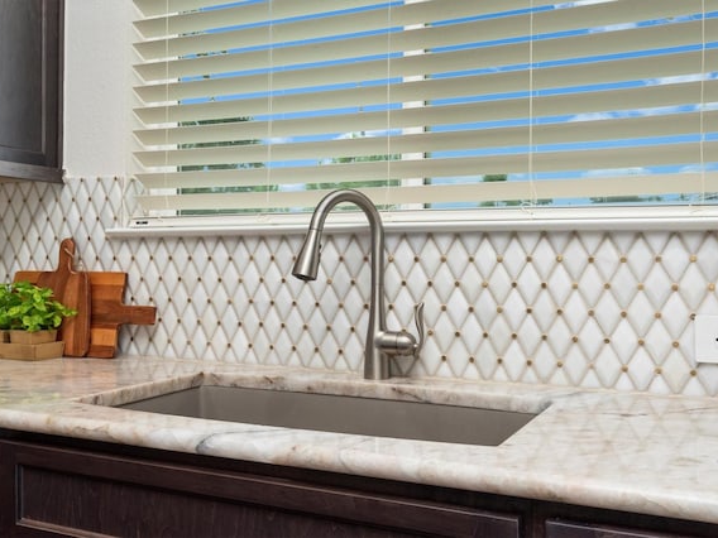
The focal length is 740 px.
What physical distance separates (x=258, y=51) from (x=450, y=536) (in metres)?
1.34

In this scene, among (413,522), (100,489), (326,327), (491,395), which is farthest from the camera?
(326,327)

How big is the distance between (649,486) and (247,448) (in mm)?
530

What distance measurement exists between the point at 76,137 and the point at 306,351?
36.7 inches

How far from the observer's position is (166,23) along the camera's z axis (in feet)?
6.55

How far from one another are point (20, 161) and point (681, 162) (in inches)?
63.8

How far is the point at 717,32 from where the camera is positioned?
146cm

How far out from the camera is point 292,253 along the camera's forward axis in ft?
5.94

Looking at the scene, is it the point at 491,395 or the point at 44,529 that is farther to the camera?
the point at 491,395

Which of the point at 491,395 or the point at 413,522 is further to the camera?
the point at 491,395

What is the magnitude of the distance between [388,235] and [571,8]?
0.62m

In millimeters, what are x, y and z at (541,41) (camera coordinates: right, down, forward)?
(389, -486, 1587)

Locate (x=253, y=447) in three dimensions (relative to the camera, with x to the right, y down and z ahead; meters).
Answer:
(-0.15, 0.25, 1.05)

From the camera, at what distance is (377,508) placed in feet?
3.25

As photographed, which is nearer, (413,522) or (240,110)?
(413,522)

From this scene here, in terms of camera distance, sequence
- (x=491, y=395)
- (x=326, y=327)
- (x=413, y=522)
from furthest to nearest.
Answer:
(x=326, y=327)
(x=491, y=395)
(x=413, y=522)

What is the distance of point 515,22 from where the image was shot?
1.61 m

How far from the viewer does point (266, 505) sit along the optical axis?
1070mm

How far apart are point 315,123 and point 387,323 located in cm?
52

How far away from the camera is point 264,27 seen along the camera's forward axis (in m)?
1.87

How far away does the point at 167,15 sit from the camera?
200 centimetres

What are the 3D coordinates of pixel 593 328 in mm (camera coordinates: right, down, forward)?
(477, 122, 1516)

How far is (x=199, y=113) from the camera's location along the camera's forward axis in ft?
6.42
